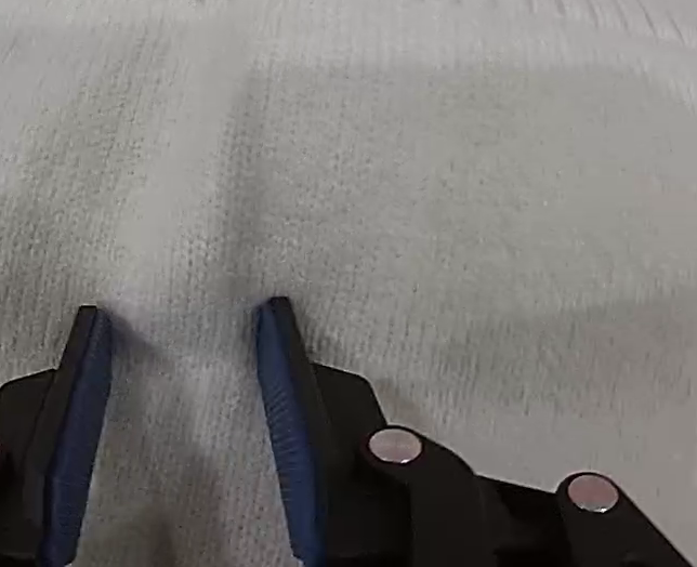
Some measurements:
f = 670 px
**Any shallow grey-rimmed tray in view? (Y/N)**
N.

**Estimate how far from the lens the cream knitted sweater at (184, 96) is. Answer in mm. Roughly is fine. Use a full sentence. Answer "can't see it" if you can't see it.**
Measured from the camera, the cream knitted sweater at (184, 96) is 127 mm away.

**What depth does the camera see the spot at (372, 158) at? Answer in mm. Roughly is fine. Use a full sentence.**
The range from the camera to the spot at (372, 158) is 129 mm.

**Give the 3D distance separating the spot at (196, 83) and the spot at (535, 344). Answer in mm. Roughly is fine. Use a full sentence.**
A string stretched from the spot at (196, 83) to the spot at (535, 344) would measure 85 mm.

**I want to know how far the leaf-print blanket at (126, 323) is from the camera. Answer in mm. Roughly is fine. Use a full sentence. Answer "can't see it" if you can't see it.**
can't see it

